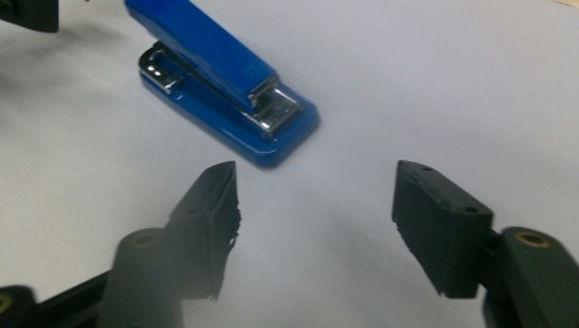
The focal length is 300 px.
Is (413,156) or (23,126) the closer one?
(413,156)

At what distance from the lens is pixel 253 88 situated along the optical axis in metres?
0.148

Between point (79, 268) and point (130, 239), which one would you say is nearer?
point (130, 239)

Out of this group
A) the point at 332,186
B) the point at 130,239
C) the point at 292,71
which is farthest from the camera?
the point at 292,71

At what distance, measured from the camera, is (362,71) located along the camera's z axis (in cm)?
19.3

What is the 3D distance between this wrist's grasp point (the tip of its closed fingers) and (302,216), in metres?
0.037

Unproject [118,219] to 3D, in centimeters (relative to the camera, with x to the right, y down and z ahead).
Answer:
(-9.0, 2.9, 15.5)

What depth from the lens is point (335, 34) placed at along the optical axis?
0.216m

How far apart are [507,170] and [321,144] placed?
9.3 centimetres

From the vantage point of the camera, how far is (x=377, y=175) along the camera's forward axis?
0.152m

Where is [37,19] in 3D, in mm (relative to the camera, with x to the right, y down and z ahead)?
(-155, -90, 182)

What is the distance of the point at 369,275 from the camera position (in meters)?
0.127

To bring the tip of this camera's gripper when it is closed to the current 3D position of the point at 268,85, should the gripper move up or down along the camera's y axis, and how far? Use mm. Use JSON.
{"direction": "up", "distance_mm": 49}

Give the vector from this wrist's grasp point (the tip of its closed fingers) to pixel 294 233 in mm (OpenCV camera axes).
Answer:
(-6, 24, 28)

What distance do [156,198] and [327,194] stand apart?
0.091m

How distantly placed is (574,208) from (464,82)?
0.282 ft

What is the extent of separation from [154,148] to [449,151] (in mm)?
167

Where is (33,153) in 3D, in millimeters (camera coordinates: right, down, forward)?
(-162, -7, 186)

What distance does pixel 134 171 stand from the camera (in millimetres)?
170

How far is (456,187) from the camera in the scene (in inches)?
3.09

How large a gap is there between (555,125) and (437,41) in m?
0.086

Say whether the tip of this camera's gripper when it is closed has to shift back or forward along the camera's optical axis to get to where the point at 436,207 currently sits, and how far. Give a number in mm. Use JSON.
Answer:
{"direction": "back", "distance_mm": 37}

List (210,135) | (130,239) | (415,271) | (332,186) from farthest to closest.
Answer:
(210,135)
(332,186)
(415,271)
(130,239)

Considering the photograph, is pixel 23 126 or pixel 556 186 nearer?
pixel 556 186

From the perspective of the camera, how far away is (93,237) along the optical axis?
0.151 metres

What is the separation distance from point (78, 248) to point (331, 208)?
0.423 feet

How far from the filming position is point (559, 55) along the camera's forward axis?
0.596 ft
